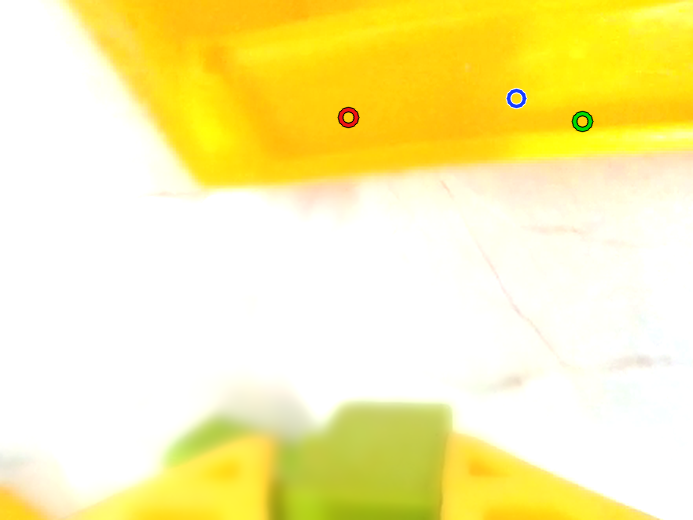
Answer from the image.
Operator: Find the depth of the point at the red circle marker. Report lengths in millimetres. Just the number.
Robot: 86
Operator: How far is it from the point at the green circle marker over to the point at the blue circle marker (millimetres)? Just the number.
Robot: 9
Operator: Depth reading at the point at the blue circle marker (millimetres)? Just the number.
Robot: 80
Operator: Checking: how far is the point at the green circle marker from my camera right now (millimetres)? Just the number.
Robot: 80
